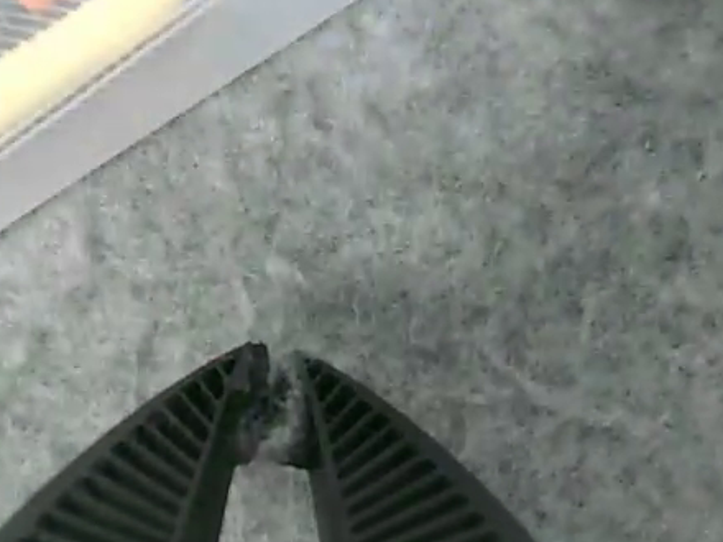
Tell me the distance between the camera and the spot at (717, 286). Roughly 136 millimetres
Compute the depth of the spot at (613, 473) in camera coordinates. Roughly 134 millimetres
The yellow pencil at (23, 84) from the spot at (71, 406), distance? Roughly 62 millimetres
